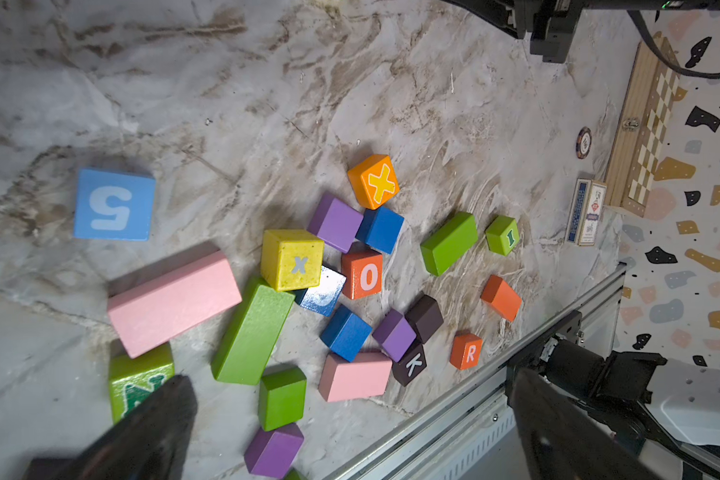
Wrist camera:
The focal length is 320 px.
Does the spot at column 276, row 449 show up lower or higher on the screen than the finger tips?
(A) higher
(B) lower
B
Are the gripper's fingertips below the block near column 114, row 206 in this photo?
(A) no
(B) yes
B
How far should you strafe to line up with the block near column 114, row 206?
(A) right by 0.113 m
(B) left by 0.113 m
B
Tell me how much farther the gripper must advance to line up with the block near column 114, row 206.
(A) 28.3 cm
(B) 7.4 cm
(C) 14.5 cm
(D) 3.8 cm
B
